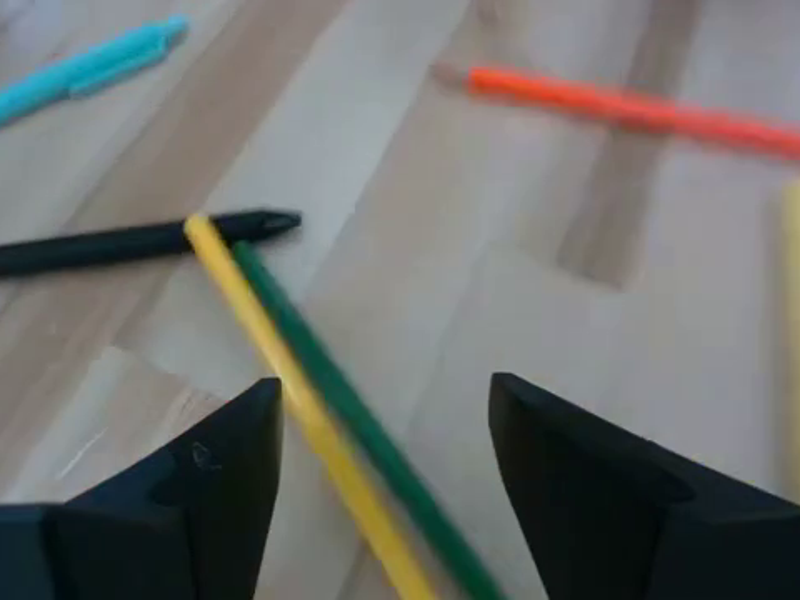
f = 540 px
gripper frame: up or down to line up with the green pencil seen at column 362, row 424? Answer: down
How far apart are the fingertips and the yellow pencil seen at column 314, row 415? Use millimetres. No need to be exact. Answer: 37 mm
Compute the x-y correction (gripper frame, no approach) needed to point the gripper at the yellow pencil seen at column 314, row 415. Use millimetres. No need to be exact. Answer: 15 mm left, then 20 mm down
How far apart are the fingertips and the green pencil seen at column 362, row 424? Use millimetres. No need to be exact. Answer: 37 mm
